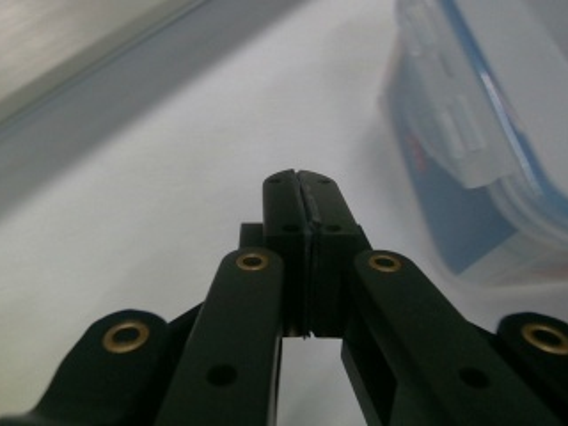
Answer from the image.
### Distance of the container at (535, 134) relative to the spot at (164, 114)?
about 151 mm

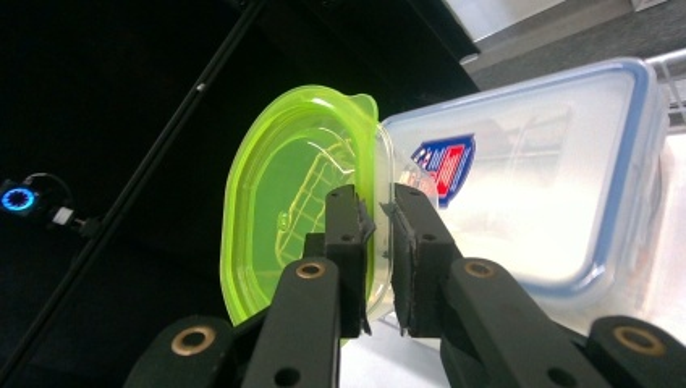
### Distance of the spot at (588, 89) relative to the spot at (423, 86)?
about 1343 mm

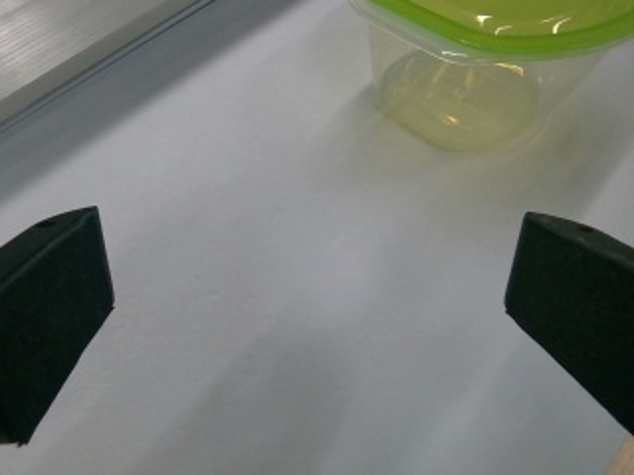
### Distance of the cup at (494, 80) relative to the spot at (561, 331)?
about 159 mm

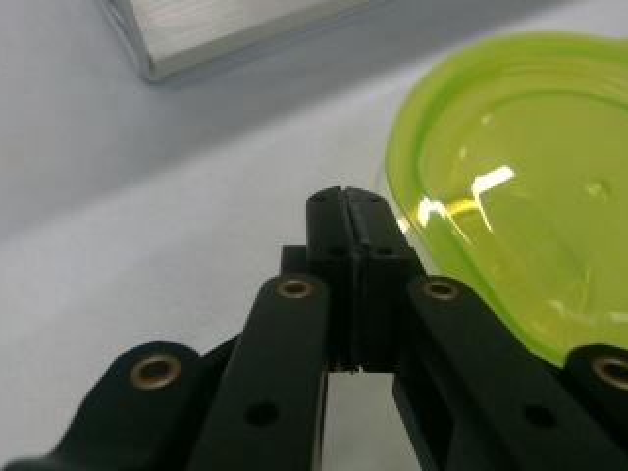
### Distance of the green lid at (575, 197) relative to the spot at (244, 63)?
about 153 mm

